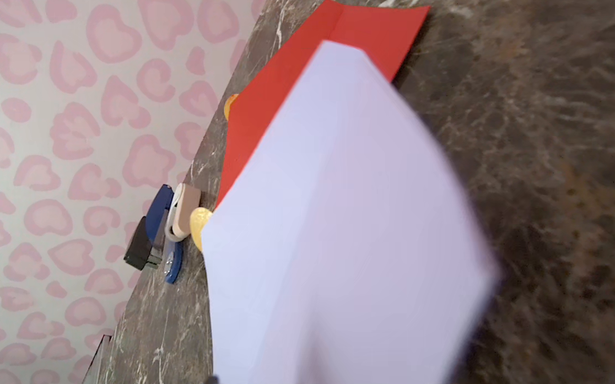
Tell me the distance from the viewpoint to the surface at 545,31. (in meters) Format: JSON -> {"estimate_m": 0.146}
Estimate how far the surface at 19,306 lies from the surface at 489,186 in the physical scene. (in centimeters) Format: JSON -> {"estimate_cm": 77.4}
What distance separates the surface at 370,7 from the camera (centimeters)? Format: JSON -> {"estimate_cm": 25.0}
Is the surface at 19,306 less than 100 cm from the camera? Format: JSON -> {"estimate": true}
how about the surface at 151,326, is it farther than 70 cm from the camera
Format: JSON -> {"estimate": false}
